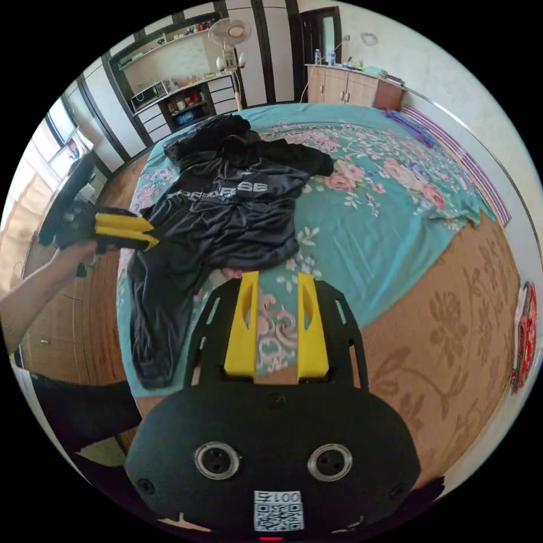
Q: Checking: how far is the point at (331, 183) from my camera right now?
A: 317 millimeters
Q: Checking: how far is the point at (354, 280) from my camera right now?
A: 247 millimeters
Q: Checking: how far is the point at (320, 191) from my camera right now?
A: 310 millimeters
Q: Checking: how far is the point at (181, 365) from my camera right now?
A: 209 millimeters
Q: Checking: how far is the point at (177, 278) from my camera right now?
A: 246 millimeters
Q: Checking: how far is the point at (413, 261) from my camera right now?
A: 244 millimeters
